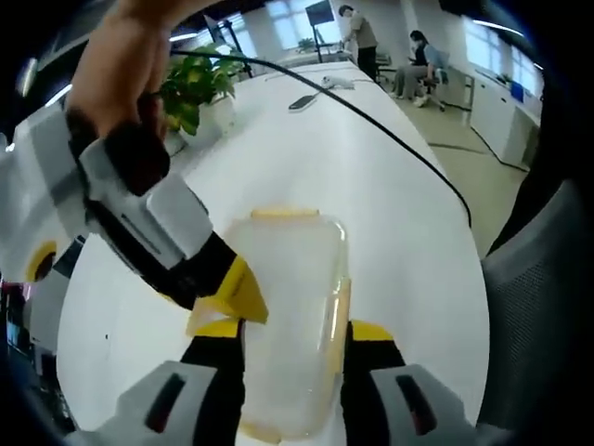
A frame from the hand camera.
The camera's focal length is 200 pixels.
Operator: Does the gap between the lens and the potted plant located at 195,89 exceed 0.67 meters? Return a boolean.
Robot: false
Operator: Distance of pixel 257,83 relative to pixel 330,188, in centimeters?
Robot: approximately 117.2 centimeters
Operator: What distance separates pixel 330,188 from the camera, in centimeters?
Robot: approximately 27.4 centimeters
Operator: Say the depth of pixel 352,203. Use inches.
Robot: approximately 9.8 inches
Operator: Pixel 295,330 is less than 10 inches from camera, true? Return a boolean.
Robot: true
